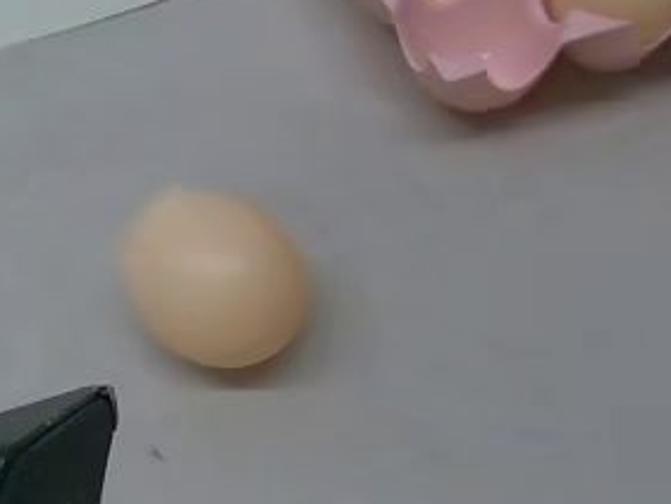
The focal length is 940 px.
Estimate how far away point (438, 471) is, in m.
0.206
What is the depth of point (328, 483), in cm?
20.4
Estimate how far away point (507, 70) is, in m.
0.280
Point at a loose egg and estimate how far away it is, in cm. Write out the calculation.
Position in the image: (211, 280)
Opposite edges: (141, 207), (283, 349)
Apparent span = √((283 - 141)² + (349 - 207)²) = 201 px
Real span ≈ 4.8 cm
Depth = focal length × real span / apparent span = 940 × 4.8 / 201 = 22.4 cm
